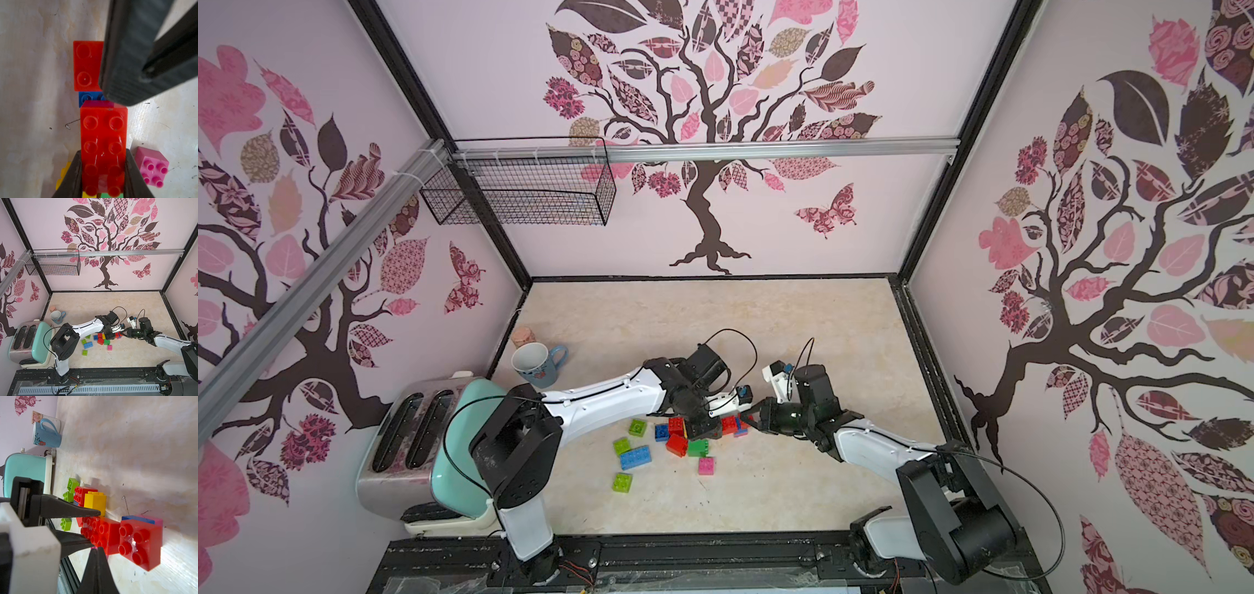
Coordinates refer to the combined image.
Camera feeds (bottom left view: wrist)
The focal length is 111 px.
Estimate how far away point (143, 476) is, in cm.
15.8
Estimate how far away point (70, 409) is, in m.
0.421
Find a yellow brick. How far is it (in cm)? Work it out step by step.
Pixel: (95, 502)
Endpoints: (84, 502), (106, 504)
Span in the image = sqrt((106 - 84)**2 + (504 - 502)**2) = 22 px
Actual span ~ 4.3 cm
Depth = focal length * actual span / span in the image = 111 * 4.3 / 22 = 21.7 cm
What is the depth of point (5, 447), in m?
0.559
